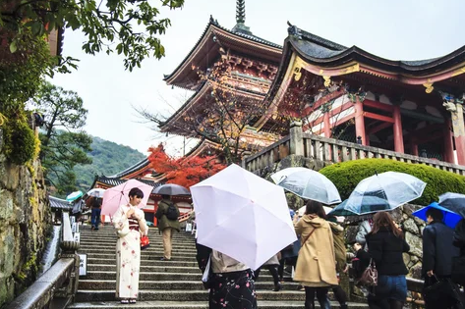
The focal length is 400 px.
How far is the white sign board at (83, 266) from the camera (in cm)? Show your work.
Endpoints: (82, 253), (83, 276)
Real size ≈ 37.9 cm
Size in the image = √((83 − 82)² + (276 − 253)²) = 23 px
Distance from the camera = focal length × real size / size in the image = 400 × 37.9 / 23 = 659.1 cm
